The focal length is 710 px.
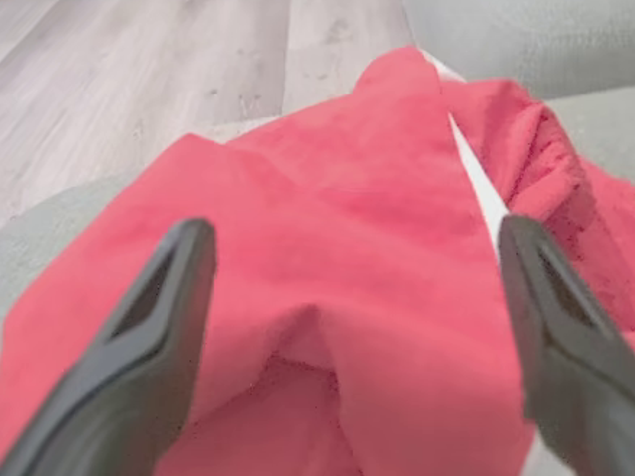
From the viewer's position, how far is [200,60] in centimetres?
154.7

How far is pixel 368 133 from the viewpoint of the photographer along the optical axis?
0.213 meters

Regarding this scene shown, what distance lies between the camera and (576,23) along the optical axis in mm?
583

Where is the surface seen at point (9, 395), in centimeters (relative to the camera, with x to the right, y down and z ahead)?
(-7.0, 3.6, 16.8)

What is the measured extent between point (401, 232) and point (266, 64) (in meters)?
1.315

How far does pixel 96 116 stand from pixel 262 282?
4.368 ft

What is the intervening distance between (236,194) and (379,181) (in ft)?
0.153

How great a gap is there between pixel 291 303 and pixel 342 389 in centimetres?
2.1

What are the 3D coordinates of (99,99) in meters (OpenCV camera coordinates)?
(-0.449, -0.288, 1.467)

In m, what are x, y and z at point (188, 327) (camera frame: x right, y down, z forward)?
(-0.016, 0.011, 0.090)

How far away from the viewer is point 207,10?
5.899 ft

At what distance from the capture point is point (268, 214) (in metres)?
0.175

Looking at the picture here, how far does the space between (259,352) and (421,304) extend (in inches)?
1.83

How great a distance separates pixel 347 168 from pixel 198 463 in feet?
0.312

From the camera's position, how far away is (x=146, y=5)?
1.921 meters

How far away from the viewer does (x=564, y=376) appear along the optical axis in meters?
0.082

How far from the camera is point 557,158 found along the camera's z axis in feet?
0.796

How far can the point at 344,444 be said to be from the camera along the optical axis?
15.7 centimetres
